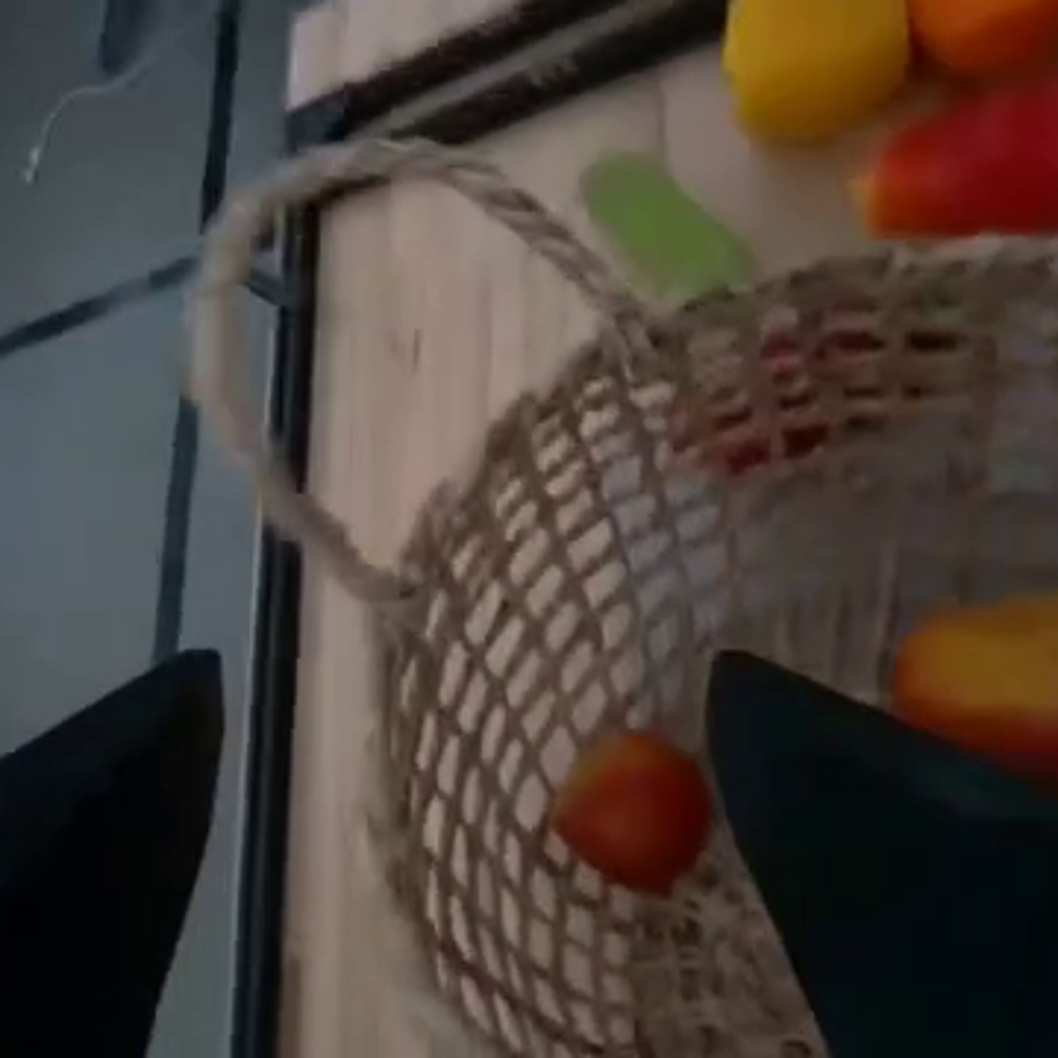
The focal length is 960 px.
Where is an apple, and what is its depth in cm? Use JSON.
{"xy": [630, 818], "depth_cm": 34.5}
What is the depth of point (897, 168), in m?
0.398
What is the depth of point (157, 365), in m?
2.189
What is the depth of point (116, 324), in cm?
232.1
